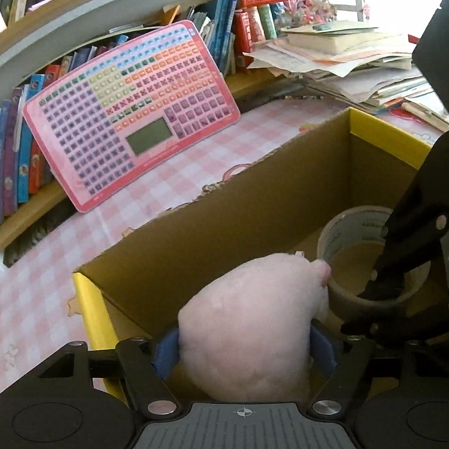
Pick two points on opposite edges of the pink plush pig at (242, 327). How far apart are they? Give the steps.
Physical span ≈ 6.3 cm
Edges: (179, 329), (309, 326)
Span in pixels = √((309 − 179)² + (329 − 326)²) = 130 px
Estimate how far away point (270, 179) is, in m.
0.20
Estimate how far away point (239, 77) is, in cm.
50.3
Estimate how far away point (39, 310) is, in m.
0.30
